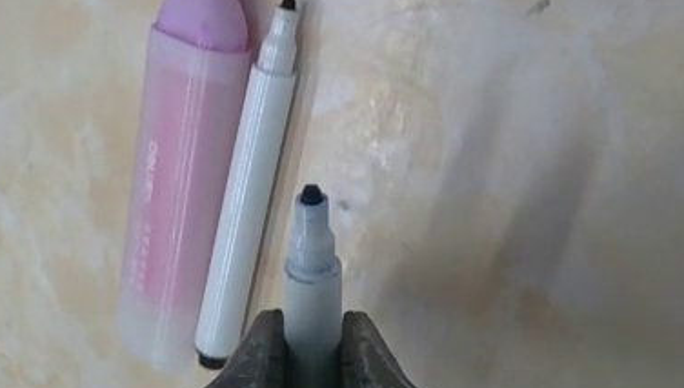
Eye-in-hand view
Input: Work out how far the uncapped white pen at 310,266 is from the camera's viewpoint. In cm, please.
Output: approx. 12.1 centimeters
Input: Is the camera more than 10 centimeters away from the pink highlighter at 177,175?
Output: yes
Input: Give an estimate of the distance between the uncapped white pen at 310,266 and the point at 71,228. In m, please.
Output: approx. 0.116 meters
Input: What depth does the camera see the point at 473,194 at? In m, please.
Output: approx. 0.141 meters
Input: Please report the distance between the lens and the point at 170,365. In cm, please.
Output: approx. 18.6 centimeters
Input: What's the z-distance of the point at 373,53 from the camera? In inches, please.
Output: approx. 5.8 inches
